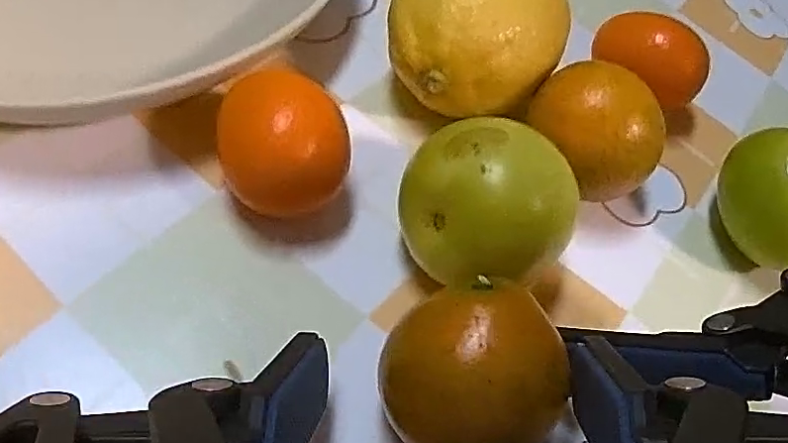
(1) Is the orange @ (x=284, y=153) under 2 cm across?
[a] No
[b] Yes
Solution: [a]
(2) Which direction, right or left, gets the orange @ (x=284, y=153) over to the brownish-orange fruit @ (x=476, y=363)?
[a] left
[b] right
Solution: [b]
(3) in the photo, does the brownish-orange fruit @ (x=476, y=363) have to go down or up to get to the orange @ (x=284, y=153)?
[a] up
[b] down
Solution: [a]
